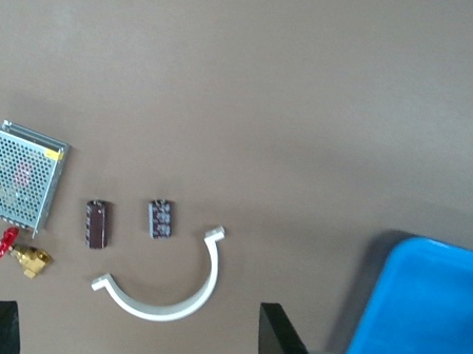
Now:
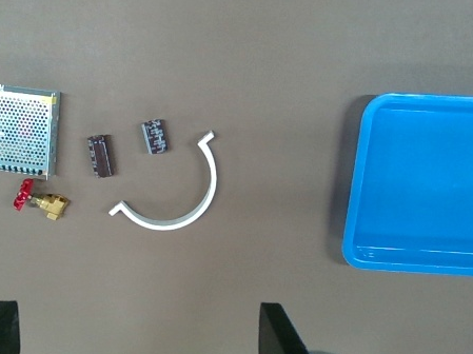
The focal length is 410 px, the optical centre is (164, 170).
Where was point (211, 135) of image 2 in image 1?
[221, 233]
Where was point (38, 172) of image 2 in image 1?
[25, 225]
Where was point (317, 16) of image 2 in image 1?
[368, 134]
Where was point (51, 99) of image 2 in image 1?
[57, 155]
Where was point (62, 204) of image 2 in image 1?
[43, 264]
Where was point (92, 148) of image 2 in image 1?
[89, 215]
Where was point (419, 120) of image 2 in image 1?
[452, 271]
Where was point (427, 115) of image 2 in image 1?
[461, 267]
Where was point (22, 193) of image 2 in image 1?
[3, 244]
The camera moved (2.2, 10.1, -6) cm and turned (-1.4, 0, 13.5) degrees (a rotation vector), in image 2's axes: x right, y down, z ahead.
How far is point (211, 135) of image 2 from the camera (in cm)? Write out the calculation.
Same point in image 1: (221, 233)
Lens distortion: small
Without the rotation = (221, 233) rotated by (1.4, 0, -13.5) degrees = (233, 208)
Parallax in y = 208 - 135 = 73 px
Pixels from centre = 208 - 170 = 38 px
Depth = (focal length * move down - pixels from centre * move ahead) / parallax = (410 * 10.1 - 38 * (-6)) / 73 = (4141 - (-228)) / 73 = 4369 / 73 = 59.8 cm
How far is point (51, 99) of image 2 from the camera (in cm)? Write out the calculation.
Same point in image 1: (57, 155)
Lens distortion: small
Without the rotation = (57, 155) rotated by (1.4, 0, -13.5) degrees = (55, 170)
Parallax in y = 170 - 99 = 71 px
Pixels from centre = 170 - 170 = 0 px
Depth = (focal length * move down - pixels from centre * move ahead) / parallax = (410 * 10.1 - 0 * (-6)) / 71 = (4141 - 0) / 71 = 4141 / 71 = 58.3 cm
